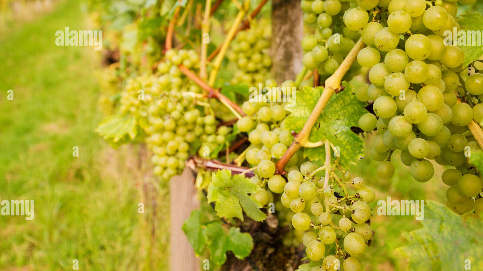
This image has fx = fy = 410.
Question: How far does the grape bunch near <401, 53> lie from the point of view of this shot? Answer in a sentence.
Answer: It's 211 millimetres away.

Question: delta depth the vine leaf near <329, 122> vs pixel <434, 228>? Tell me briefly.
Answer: Something like 76 millimetres.

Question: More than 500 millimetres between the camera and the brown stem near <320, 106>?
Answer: nope

